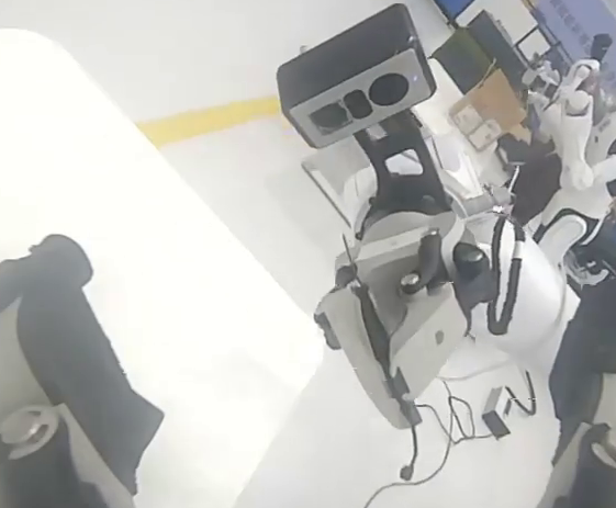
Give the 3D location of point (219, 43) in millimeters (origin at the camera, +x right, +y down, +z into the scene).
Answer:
(-411, -1003, 2428)

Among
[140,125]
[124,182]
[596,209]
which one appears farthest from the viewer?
[596,209]

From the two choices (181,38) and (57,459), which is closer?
(57,459)

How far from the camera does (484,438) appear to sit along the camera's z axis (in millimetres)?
2127

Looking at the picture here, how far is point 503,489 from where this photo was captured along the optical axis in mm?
2014

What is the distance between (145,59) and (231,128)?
0.403 m

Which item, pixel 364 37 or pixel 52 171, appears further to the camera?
pixel 52 171

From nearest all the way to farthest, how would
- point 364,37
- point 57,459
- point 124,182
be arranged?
1. point 57,459
2. point 364,37
3. point 124,182

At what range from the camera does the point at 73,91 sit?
2.189ft

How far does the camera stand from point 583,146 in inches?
75.34

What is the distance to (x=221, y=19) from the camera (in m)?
2.569

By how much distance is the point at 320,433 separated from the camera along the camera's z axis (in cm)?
153.5

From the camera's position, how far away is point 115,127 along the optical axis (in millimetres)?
682

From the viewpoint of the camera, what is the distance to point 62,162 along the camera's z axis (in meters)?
0.598

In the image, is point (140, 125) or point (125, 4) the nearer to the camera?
point (140, 125)

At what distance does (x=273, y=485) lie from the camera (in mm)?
1324

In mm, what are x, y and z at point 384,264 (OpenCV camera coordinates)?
(38, 6, 233)

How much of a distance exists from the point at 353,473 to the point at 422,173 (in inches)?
57.34

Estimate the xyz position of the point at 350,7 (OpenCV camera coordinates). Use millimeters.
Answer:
(386, -2065, 4183)

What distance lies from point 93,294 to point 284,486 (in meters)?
1.023

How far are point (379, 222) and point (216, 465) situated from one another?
365 mm

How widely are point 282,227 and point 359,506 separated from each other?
1070 millimetres

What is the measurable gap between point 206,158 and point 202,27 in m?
0.856
